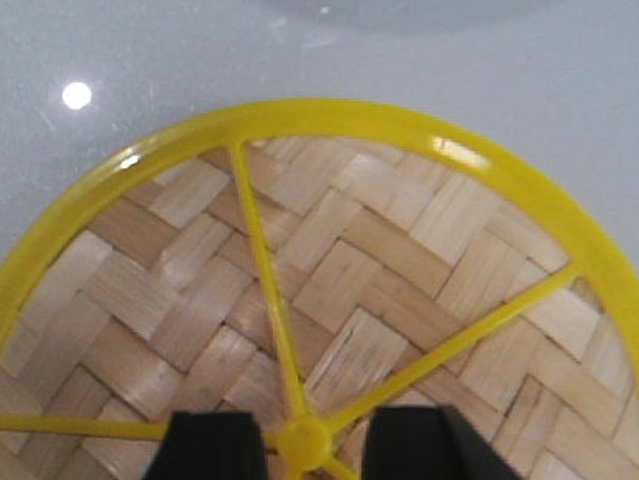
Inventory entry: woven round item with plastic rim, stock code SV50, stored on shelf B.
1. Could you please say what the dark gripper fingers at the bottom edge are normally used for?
Grasping and holding objects.
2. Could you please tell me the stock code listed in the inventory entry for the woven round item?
The stock code listed is SV50.
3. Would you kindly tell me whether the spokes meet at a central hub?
Yes, they do.
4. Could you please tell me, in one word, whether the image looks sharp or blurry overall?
Blurry.
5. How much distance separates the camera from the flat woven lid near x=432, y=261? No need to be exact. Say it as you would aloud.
twenty-two centimetres
